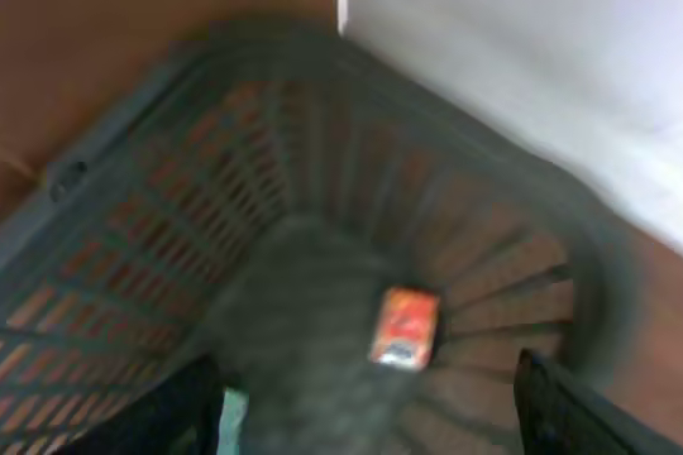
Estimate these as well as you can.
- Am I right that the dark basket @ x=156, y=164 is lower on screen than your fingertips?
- no
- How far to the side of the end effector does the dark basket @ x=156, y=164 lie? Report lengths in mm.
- left: 133 millimeters
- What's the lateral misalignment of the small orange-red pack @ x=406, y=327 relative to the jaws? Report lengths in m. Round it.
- right: 0.03 meters
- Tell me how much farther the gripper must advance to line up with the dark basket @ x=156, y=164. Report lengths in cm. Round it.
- 17 centimeters
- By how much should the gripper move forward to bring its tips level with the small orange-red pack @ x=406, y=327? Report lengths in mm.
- 265 millimeters
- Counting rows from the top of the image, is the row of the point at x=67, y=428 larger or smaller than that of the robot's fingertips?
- larger
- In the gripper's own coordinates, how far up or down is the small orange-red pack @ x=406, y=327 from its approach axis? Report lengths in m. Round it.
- down: 0.21 meters
